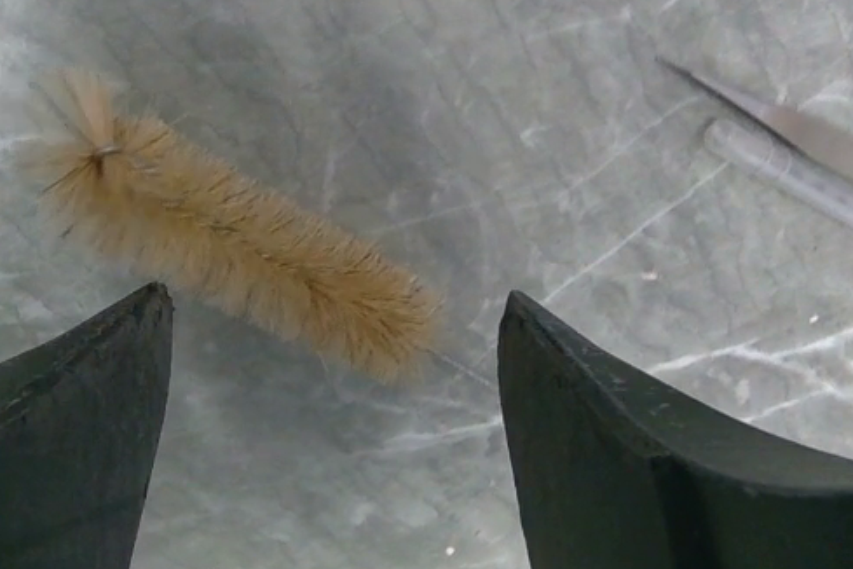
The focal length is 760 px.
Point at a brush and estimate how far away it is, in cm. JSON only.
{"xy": [170, 212], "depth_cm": 15.8}
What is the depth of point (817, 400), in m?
0.234
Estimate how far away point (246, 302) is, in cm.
17.1
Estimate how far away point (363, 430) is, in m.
0.194
